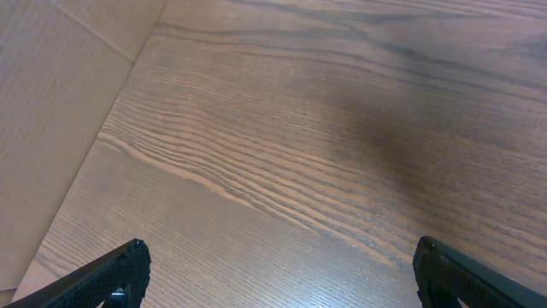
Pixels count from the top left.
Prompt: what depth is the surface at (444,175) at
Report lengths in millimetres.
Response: The surface at (444,175) sits about 273 millimetres away.

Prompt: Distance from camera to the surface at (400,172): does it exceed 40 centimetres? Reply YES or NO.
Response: NO

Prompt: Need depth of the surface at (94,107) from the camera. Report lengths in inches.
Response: About 16.5 inches.

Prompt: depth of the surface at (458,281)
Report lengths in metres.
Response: Estimated at 0.072 metres.

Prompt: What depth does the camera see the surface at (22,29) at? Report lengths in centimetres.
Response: Depth: 32.2 centimetres.

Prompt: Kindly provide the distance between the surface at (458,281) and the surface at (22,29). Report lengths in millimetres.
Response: Just about 462 millimetres.

